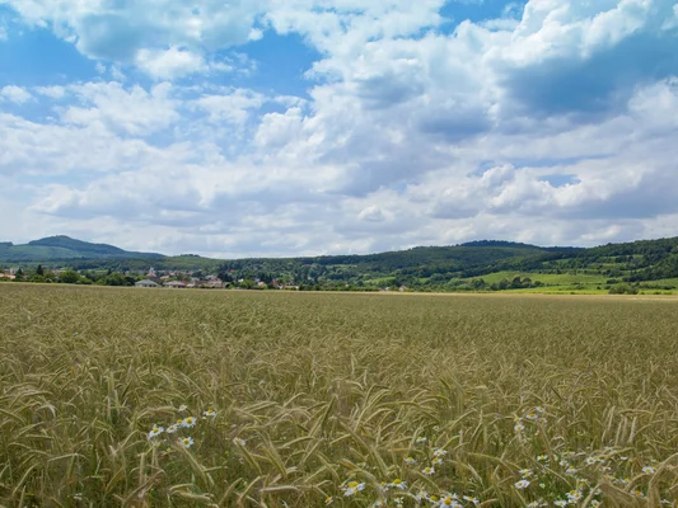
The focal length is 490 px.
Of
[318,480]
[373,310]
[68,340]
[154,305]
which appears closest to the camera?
[318,480]

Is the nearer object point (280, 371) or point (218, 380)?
point (218, 380)

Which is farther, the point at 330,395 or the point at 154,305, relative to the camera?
the point at 154,305

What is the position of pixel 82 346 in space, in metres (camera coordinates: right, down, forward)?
(-4.02, 1.45, 7.64)

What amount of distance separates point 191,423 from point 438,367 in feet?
12.3

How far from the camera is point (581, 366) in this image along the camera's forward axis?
9741 millimetres

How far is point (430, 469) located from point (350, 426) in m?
0.59

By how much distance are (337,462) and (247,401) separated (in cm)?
165

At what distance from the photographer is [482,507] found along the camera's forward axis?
3050 millimetres

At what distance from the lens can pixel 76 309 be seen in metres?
13.1

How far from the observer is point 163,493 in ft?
10.2

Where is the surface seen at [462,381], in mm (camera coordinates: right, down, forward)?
(1526, 1587, 6079)

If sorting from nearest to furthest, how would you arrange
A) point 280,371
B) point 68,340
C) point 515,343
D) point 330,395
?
point 330,395 < point 280,371 < point 68,340 < point 515,343

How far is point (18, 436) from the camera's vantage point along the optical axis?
3237mm

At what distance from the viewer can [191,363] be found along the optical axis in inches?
270

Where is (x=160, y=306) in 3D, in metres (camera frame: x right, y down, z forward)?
(-6.21, 1.86, 17.07)

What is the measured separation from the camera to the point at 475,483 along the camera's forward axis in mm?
3184

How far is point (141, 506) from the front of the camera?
2.69m

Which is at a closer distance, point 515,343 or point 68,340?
point 68,340

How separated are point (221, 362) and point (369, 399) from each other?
2.34 meters

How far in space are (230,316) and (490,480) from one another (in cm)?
1182

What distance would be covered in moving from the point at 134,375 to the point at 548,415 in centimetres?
395

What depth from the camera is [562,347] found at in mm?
12247
